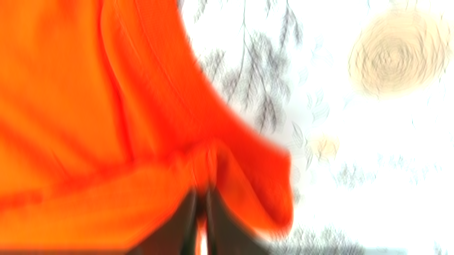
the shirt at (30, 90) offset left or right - Left 9.5cm.
